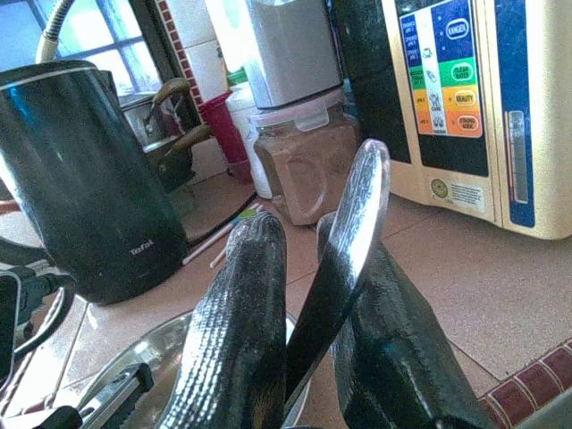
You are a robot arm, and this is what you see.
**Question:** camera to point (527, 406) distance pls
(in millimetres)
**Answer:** Point (527, 406) appears at a camera distance of 190 millimeters.

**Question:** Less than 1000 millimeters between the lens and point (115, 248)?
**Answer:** Yes.

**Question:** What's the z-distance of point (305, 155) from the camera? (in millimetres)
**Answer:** Point (305, 155) sits 395 millimeters from the camera.

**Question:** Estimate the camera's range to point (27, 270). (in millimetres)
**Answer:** The image puts point (27, 270) at a depth of 137 millimeters.

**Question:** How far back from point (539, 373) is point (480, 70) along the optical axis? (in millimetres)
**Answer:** From the camera, point (480, 70) is more distant than point (539, 373) by 46 millimeters.

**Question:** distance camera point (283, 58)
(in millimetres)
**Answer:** Point (283, 58) appears at a camera distance of 393 millimeters.

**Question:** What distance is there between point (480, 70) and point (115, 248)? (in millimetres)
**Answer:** Measured point to point, point (480, 70) and point (115, 248) are 389 millimeters apart.

